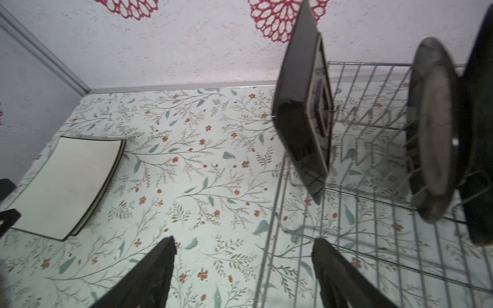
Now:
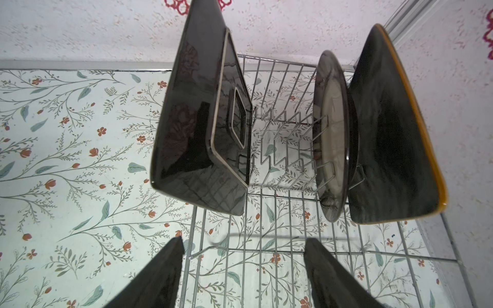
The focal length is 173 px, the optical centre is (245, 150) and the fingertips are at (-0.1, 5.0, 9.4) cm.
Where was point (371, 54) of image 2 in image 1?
[489, 35]
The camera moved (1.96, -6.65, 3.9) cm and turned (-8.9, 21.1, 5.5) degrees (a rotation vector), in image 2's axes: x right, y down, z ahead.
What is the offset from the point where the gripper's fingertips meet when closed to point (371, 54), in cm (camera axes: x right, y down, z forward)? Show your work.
In image 1: (489, 35)
Lens distortion: small
With the camera's turn undone = (489, 35) rotated by (8.9, -21.1, -5.5) degrees = (365, 23)
Parallax in y = 23 - 54 = -31 px
Pixels from centre = 23 - 150 = -127 px
Depth = (focal length * move down - pixels from centre * move ahead) / parallax = (173 * (-6.65) - (-127) * 3.9) / (-31) = (-1150.45 - (-495.3)) / (-31) = -655.15 / (-31) = 21.1 cm
Right of the camera ~ 15.5 cm
Down from the camera ~ -11.0 cm
From the fingertips = (right, down, depth) - fingertips = (15.5, -11.0, 21.1) - (-0.1, 5.0, 9.4) = (15.6, -16.0, 11.7) cm
Between the fingers? no
